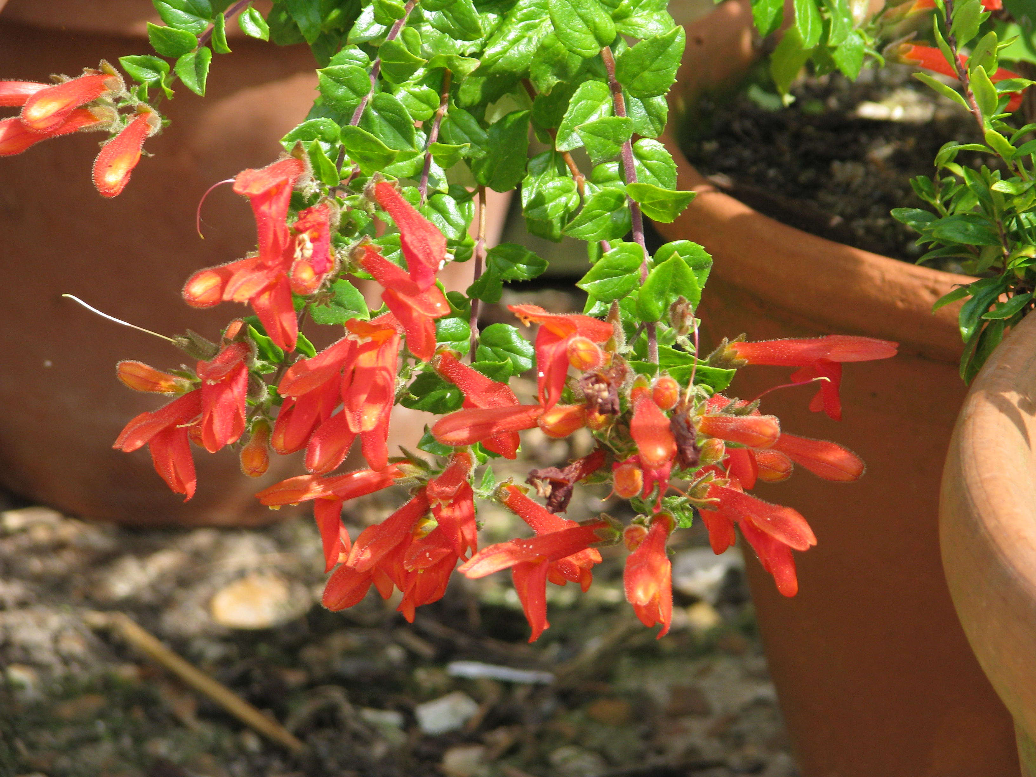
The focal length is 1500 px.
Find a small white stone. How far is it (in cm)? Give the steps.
Pixel: (446, 713)
Opposite edges: (418, 721), (478, 703)
Size in pixels = sqrt((478 - 418)^2 + (721 - 703)^2) = 63 px
Physical size: about 2.7 cm
Depth = focal length * physical size / size in pixels = 1500 * 2.7 / 63 = 64.3 cm
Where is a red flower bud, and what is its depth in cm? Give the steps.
Pixel: (65, 99)
Opposite edges: (22, 120), (117, 76)
Size in pixels = sqrt((117 - 22)^2 + (120 - 76)^2) = 105 px
Physical size: about 2.7 cm
Depth = focal length * physical size / size in pixels = 1500 * 2.7 / 105 = 38.6 cm
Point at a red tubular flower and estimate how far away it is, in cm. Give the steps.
Pixel: (651, 574)
Opposite edges: (652, 519), (658, 638)
Size in pixels = sqrt((658 - 652)^2 + (638 - 519)^2) = 119 px
Physical size: about 2.8 cm
Depth = focal length * physical size / size in pixels = 1500 * 2.8 / 119 = 35.3 cm
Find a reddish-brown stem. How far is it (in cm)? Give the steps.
Pixel: (632, 204)
Opposite edges: (607, 46), (657, 363)
Size in pixels = sqrt((657 - 607)^2 + (363 - 46)^2) = 321 px
Physical size: about 8.5 cm
Depth = focal length * physical size / size in pixels = 1500 * 8.5 / 321 = 39.7 cm
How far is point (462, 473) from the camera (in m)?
0.375
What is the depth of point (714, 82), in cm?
61.7
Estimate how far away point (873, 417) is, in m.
0.487
